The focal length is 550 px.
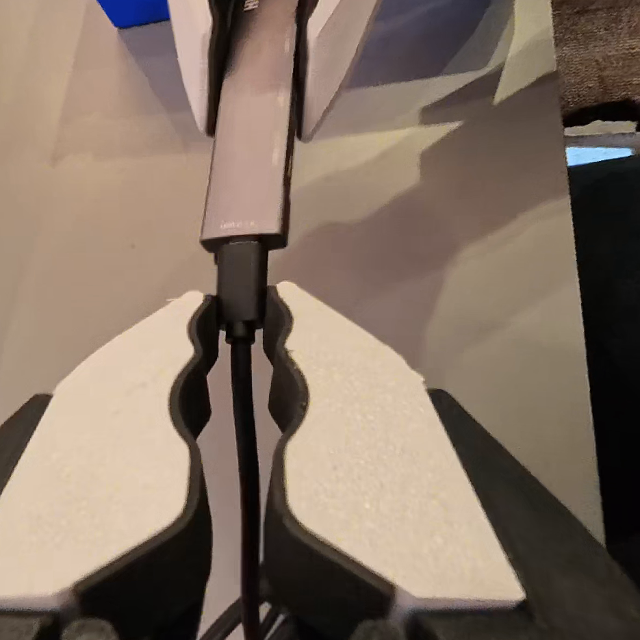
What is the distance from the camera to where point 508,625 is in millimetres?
63

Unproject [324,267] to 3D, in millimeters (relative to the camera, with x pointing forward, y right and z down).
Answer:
(318, -1, -29)

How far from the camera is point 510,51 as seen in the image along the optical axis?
359 millimetres

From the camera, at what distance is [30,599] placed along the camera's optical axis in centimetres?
5.7

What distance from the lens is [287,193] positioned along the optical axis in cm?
13.9

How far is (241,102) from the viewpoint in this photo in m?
0.150

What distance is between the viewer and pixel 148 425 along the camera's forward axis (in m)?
0.083

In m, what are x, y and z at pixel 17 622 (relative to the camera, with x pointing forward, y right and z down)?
(0.055, -0.034, 0.033)

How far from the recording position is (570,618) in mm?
65

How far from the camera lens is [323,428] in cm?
8.6

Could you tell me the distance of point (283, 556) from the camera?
0.228ft

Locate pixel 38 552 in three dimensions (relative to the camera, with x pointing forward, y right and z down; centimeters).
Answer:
(6.2, -3.5, 2.9)
